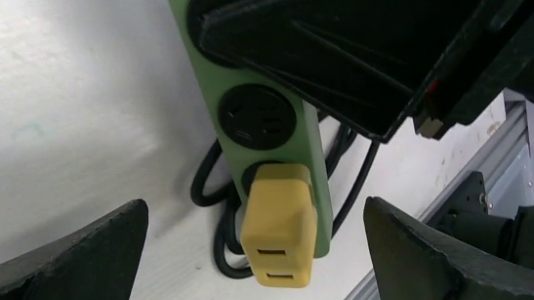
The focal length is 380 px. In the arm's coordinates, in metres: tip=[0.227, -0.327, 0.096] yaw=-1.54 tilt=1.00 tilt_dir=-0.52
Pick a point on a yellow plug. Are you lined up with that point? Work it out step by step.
Yellow plug: pixel (278, 230)
Spot straight below the gripper: (161, 177)
Offset right in the image ≈ 0.014 m
Offset up in the image ≈ -0.014 m
Image right, in the arm's axes = (cos(yaw), sin(yaw)) = (cos(-1.54), sin(-1.54)) = (0.031, -1.000)
Image up, in the arm's axes = (-sin(yaw), cos(yaw)) = (1.000, 0.031)
Move = offset right · image right + offset up · image up = 0.014 · (0.031, -1.000) + (-0.014) · (1.000, 0.031) = (-0.014, -0.014) m
Target = tip + move = (0.227, -0.327) + (-0.014, -0.014) = (0.213, -0.341) m
Distance to move = √((-0.014)² + (-0.014)²) = 0.01980 m
Lined up (within 0.02 m)? 0.01980 < 0.02, so yes
